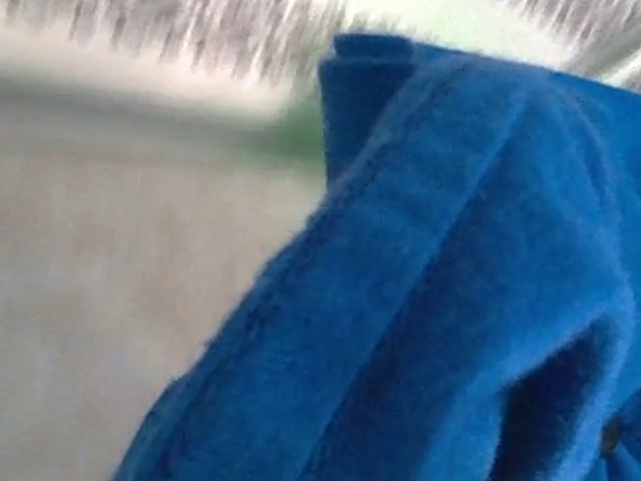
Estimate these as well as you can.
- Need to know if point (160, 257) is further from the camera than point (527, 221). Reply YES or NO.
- YES
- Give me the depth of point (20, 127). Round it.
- 39 centimetres
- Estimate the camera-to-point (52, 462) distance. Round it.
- 31 centimetres
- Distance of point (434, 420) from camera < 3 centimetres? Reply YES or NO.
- NO
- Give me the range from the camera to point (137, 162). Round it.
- 44 centimetres
